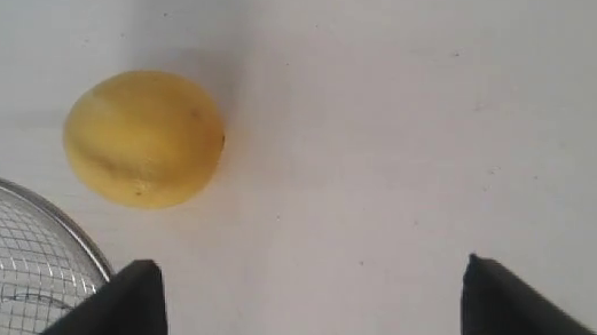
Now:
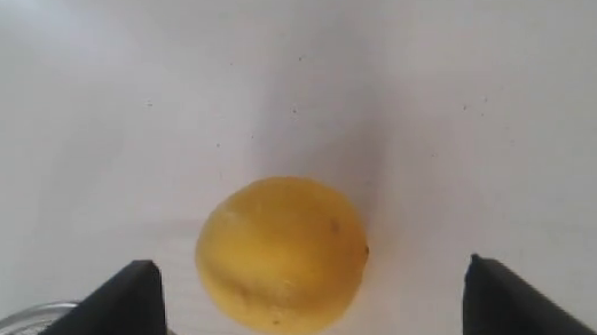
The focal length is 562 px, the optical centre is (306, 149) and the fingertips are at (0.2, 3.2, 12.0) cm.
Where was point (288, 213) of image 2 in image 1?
[153, 100]
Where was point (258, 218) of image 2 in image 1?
[124, 104]
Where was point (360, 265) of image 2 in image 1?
[217, 150]
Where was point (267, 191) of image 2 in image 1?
[134, 81]
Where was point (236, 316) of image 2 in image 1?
[102, 189]
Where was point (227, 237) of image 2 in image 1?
[94, 118]
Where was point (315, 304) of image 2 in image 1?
[175, 179]
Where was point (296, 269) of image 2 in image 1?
[158, 148]
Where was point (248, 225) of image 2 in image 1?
[114, 109]
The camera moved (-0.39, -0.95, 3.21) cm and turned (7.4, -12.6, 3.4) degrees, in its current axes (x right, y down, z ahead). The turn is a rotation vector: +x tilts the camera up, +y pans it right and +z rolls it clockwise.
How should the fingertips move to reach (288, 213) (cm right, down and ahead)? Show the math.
Same point in image 1: (153, 100)
Lens distortion: small
Without the rotation = (153, 100) rotated by (-7.4, 12.6, -3.4) degrees = (280, 179)
Parallax in y = 179 - 213 = -34 px
Pixels from centre = 179 - 149 = 30 px
Depth = (focal length * move down - pixels from centre * move ahead) / parallax = (562 * (-0.95) - 30 * 3.21) / (-34) = (-533.9 - 96.3) / (-34) = -630.2 / (-34) = 18.5 cm
Right of the camera = (x - centre x) * depth / focal length = (288 - 306) * 18.5 / 562 = -0.6 cm
Down from the camera = (y - centre y) * depth / focal length = (213 - 149) * 18.5 / 562 = 2.1 cm
Offset = (right, down, depth) - fingertips = (-0.6, 2.1, 18.5) - (0.2, 3.2, 12.0) = (-0.8, -1.1, 6.5) cm
Is that point where the fingertips would close? no
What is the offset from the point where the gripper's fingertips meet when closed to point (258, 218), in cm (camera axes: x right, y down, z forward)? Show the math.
Same point in image 1: (124, 104)
Lens distortion: small
Without the rotation = (124, 104) rotated by (-7.4, 12.6, -3.4) degrees = (254, 184)
Parallax in y = 184 - 218 = -34 px
Pixels from centre = 184 - 149 = 35 px
Depth = (focal length * move down - pixels from centre * move ahead) / parallax = (562 * (-0.95) - 35 * 3.21) / (-34) = (-533.9 - 112.35) / (-34) = -646.25 / (-34) = 19.0 cm
Right of the camera = (x - centre x) * depth / focal length = (258 - 306) * 19.0 / 562 = -1.6 cm
Down from the camera = (y - centre y) * depth / focal length = (218 - 149) * 19.0 / 562 = 2.3 cm
Offset = (right, down, depth) - fingertips = (-1.6, 2.3, 19.0) - (0.2, 3.2, 12.0) = (-1.8, -0.9, 7.0) cm
Is that point where the fingertips would close? no
